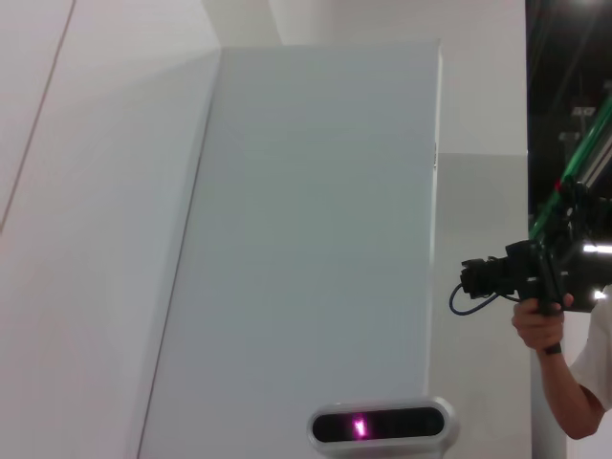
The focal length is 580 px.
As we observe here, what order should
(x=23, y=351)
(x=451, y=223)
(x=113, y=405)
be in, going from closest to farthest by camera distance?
1. (x=23, y=351)
2. (x=113, y=405)
3. (x=451, y=223)

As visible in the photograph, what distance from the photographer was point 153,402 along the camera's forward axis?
83.6cm

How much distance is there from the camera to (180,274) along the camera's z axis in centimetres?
91.1

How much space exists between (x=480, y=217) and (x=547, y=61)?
347.7 cm

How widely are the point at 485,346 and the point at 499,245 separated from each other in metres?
0.365

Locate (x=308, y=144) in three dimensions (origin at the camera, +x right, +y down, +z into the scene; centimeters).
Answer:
(1.5, -14.7, 97.8)

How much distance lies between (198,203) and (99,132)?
28.2 centimetres

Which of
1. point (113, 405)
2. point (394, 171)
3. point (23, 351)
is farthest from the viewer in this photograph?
point (394, 171)

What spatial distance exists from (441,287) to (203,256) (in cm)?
128.2

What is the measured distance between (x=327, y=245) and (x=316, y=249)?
1.9 cm

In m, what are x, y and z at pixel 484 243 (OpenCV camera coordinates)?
(0.649, 0.040, 2.058)

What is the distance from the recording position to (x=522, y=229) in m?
2.055

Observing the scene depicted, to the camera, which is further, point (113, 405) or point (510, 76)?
point (510, 76)

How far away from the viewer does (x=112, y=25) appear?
0.715m

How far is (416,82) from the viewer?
3.288ft

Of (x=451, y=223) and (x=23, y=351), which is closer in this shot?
(x=23, y=351)

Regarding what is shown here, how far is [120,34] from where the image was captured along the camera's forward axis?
2.416ft

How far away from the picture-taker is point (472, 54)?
2.380m

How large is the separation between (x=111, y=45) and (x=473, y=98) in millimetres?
1851

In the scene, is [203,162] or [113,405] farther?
[203,162]

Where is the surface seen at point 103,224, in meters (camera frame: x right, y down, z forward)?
(-0.236, -0.009, 0.706)

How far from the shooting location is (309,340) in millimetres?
846

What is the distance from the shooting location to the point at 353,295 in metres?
0.866
